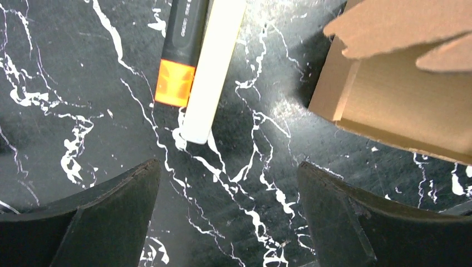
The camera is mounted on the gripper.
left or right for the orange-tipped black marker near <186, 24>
Left
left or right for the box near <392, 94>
Right
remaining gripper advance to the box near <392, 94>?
~7.7 centimetres
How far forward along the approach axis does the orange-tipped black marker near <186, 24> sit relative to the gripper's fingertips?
~9.3 centimetres
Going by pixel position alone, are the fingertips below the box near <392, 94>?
Yes
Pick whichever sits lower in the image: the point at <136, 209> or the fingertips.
The point at <136, 209>
